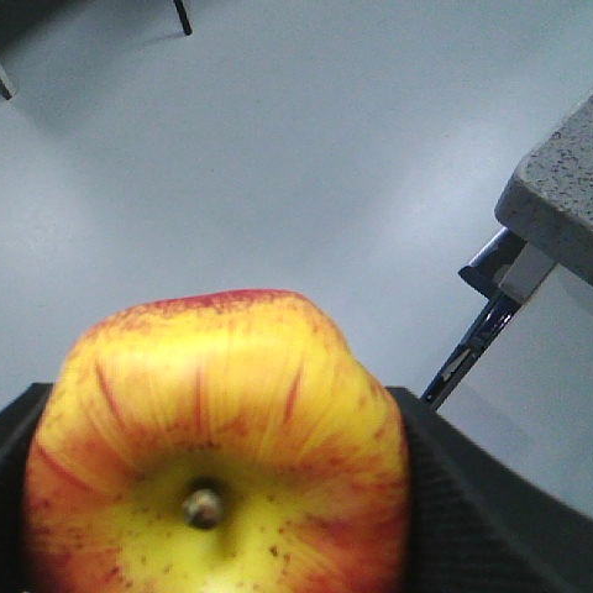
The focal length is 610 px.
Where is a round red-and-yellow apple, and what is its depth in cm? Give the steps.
Position in the image: (216, 451)
Edges: (32, 441), (405, 441)
Apparent size = 405 - 32 = 373 px
Physical size: about 5.8 cm
Depth = focal length * physical size / apparent size = 610 * 5.8 / 373 = 9.5 cm
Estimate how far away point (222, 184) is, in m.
1.38
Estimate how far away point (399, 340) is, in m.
1.19
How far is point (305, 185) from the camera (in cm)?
135.1
